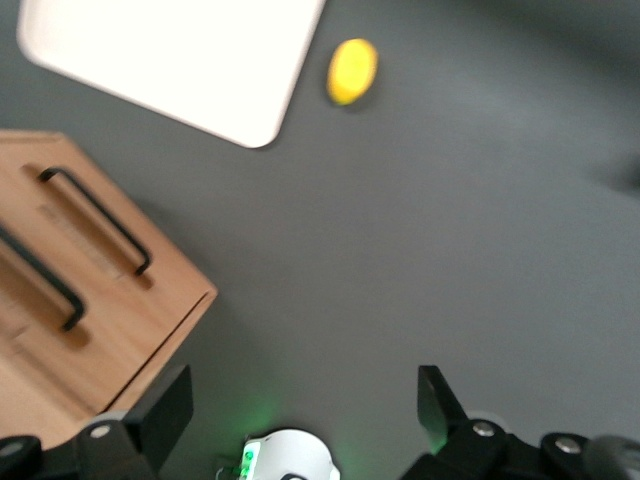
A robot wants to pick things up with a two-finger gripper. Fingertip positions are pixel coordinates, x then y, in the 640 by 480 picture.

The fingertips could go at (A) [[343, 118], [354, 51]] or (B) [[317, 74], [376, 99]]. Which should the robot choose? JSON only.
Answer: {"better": "B", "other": "finger_hits_object"}

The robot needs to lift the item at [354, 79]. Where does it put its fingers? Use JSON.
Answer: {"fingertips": [[326, 69], [375, 81]]}

